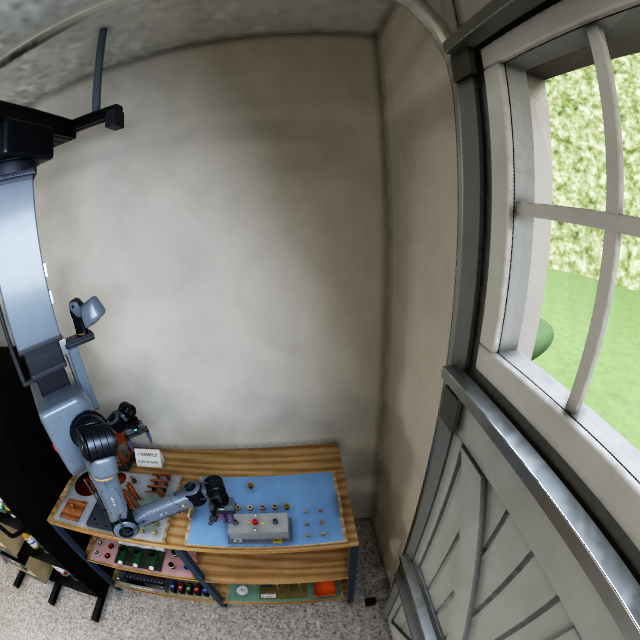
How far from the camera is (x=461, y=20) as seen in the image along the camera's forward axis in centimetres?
43.9

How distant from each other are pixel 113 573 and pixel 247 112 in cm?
280.7

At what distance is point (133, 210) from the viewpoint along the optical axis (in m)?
1.143

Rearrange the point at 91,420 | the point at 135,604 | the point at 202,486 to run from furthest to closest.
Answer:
the point at 135,604, the point at 202,486, the point at 91,420

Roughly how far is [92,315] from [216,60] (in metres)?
1.103

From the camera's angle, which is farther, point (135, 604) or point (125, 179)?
point (135, 604)

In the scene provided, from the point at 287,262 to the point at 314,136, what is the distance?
53.5 cm

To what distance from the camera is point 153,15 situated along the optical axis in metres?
0.623

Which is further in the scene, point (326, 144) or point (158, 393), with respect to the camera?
point (158, 393)

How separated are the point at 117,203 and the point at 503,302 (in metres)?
1.435

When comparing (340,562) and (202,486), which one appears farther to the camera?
(340,562)

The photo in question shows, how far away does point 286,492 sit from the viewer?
1.307 meters

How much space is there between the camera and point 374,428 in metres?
1.646

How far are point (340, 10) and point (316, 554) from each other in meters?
2.410

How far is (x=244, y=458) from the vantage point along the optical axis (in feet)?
5.039

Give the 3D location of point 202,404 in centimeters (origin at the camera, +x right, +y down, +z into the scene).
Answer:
(-59.6, 42.9, 149.7)

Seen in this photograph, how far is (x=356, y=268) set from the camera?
1330 mm

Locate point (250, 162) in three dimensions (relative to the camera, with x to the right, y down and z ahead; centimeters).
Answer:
(-27.6, -62.6, 113.6)

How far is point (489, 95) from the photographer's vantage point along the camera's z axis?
0.379 metres

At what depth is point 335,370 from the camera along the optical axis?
1493mm

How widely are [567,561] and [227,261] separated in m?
1.380

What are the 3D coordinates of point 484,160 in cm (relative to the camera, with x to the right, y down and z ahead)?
(29.4, -28.5, 46.6)

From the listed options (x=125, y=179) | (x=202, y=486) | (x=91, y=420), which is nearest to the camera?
(x=91, y=420)
